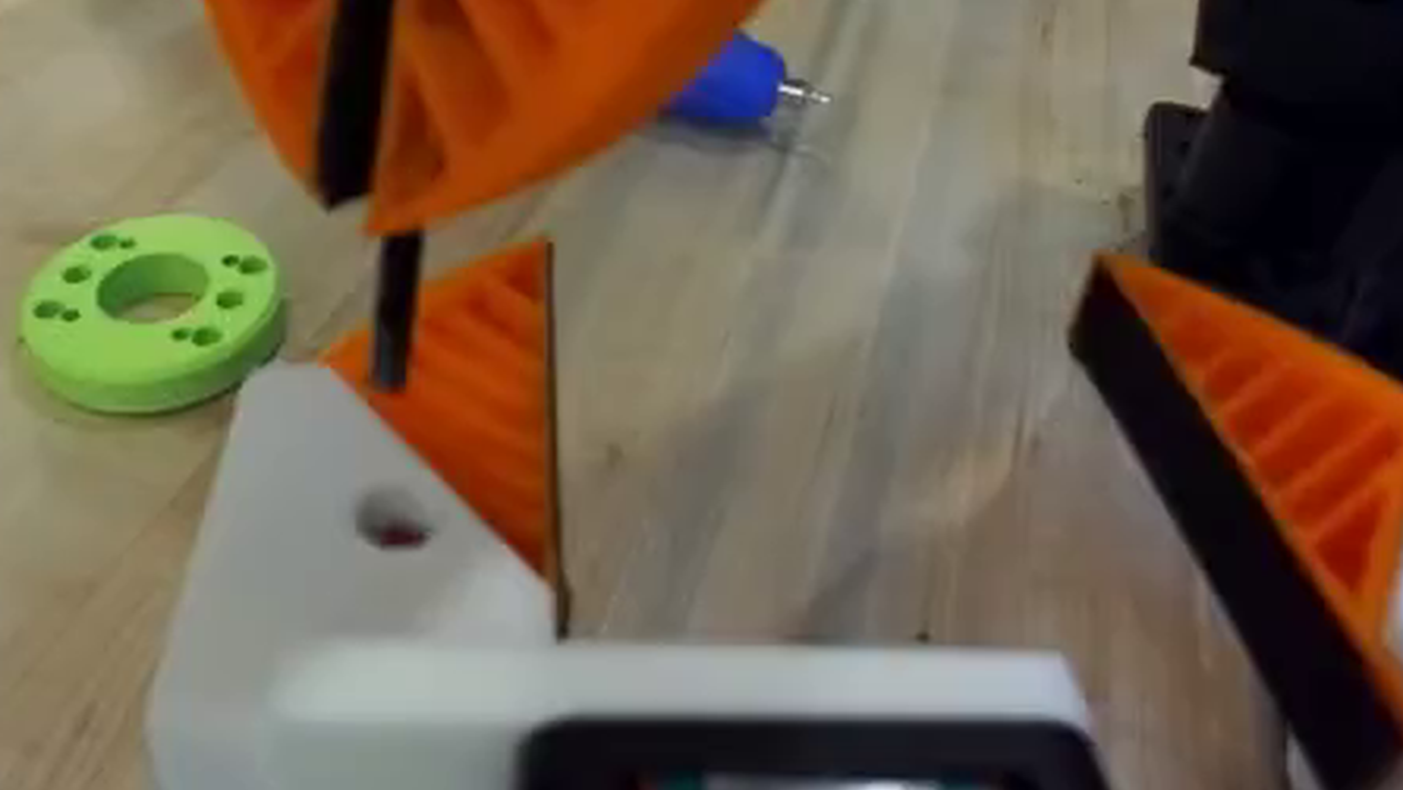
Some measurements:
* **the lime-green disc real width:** 3.4 in.
